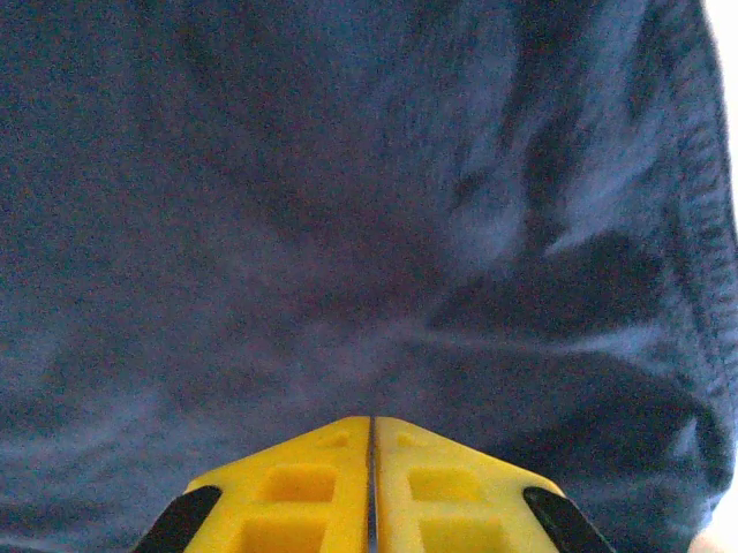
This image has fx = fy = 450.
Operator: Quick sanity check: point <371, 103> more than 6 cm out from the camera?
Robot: yes
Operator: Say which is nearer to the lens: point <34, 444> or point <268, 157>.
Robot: Looks like point <268, 157>.
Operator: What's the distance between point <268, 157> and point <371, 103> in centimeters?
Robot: They're about 3.1 cm apart.
